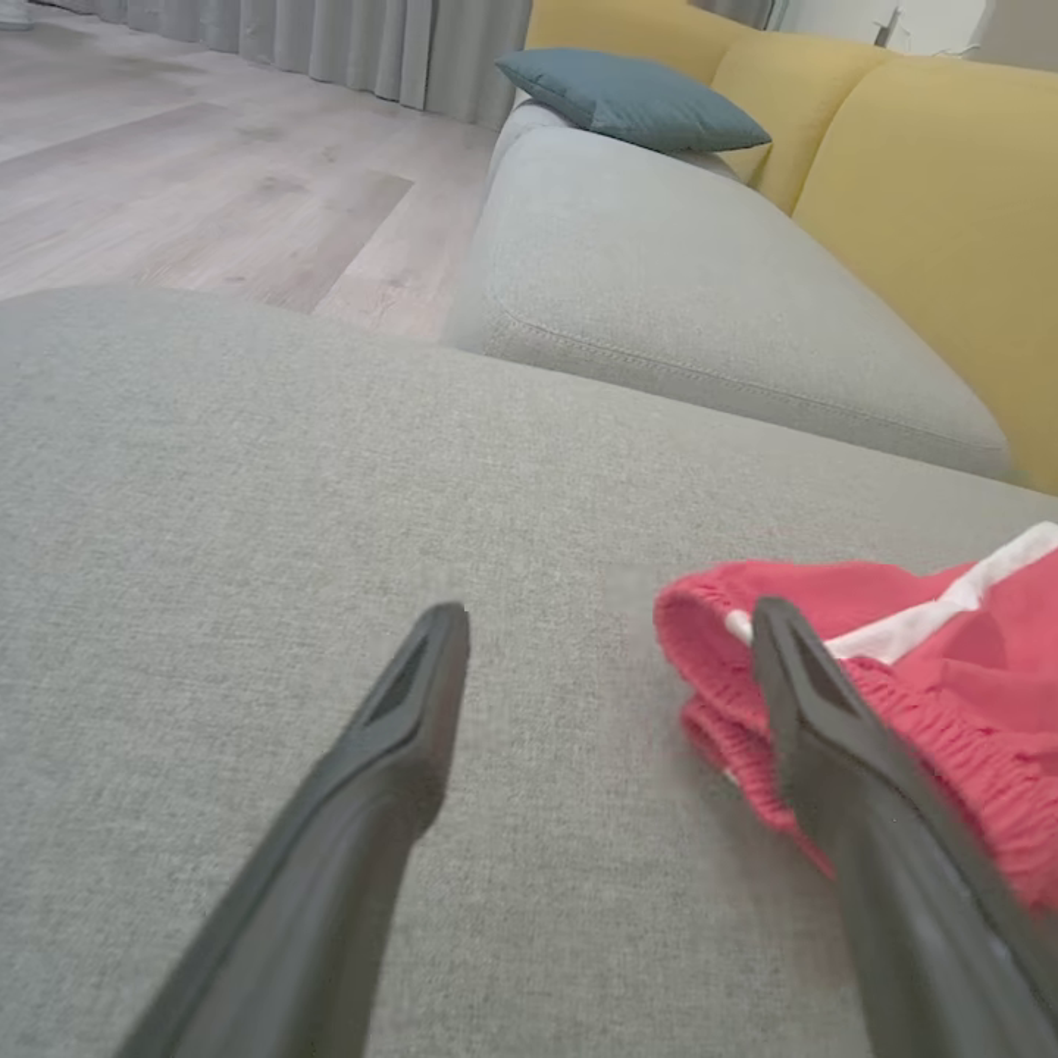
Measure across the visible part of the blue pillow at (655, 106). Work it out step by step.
True size ≈ 65.1 cm
Opposite edges: (501, 59), (768, 141)
Size in pixels = sqrt((768 - 501)^2 + (141 - 59)^2) = 279 px
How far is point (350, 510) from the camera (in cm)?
26.3
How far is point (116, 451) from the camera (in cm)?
25.8
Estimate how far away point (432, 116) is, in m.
3.19
